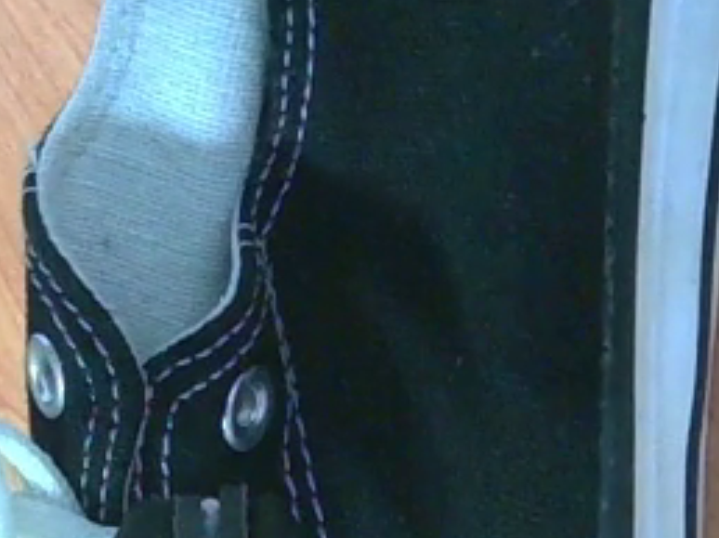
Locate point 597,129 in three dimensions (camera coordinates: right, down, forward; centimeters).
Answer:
(2.4, -1.4, 11.4)

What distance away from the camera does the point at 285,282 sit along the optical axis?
5.33 inches

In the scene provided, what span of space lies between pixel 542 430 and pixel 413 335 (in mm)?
17

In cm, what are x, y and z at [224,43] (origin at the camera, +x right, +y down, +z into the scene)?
(-1.6, -2.7, 12.8)

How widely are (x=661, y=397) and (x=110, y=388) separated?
0.193 ft

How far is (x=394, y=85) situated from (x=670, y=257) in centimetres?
3.4

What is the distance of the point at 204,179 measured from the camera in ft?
0.44

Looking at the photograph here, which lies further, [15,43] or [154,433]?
[15,43]

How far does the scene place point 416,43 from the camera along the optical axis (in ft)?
0.39

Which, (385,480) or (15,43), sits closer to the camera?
(385,480)

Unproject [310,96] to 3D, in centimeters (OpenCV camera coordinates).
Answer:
(-0.6, -2.0, 12.9)

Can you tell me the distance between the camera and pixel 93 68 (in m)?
0.13

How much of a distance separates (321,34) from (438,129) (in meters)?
0.02

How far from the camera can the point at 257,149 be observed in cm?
13.5

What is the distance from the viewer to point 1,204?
224 millimetres

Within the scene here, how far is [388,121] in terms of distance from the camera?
124 millimetres

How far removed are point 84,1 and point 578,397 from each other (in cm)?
13.2

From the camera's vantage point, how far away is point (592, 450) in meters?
0.12

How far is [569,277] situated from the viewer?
0.383ft

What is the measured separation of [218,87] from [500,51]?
35 millimetres
